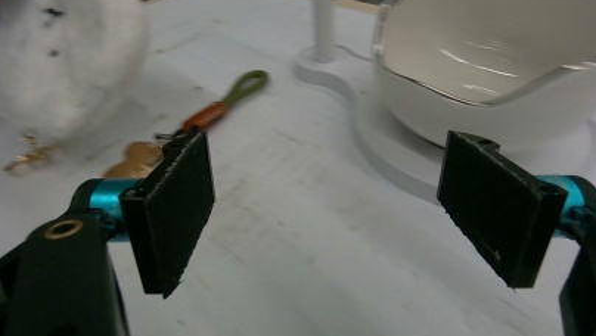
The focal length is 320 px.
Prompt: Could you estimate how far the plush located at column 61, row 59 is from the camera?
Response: It's 21.7 cm away.

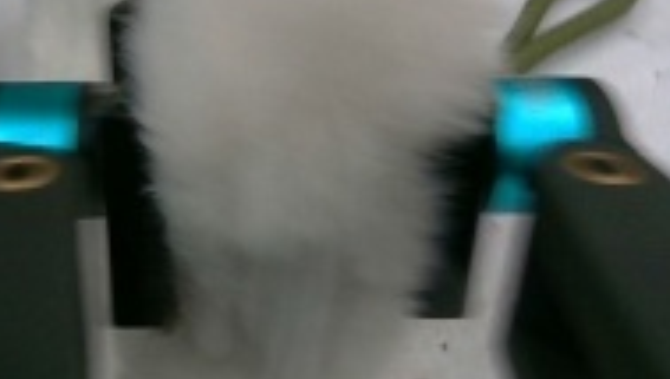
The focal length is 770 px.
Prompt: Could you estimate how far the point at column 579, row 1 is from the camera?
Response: It's 26.8 cm away.

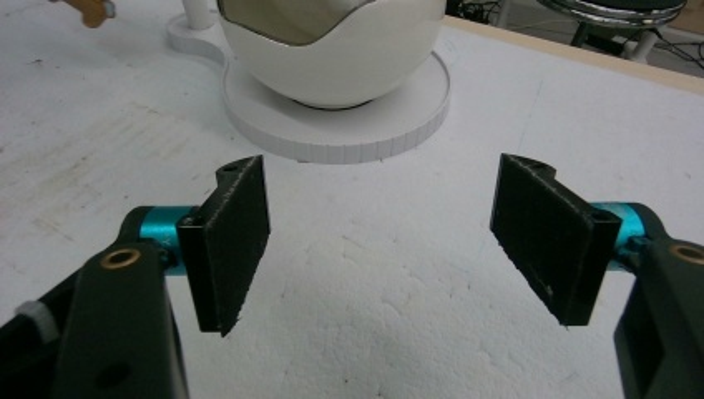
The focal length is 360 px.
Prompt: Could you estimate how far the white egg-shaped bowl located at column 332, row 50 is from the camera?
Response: It's 17.6 cm away.

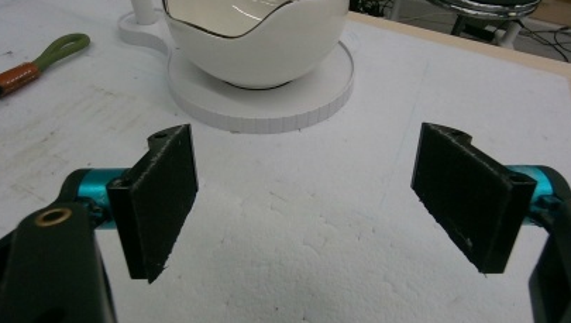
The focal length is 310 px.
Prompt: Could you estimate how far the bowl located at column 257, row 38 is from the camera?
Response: It's 18.2 cm away.

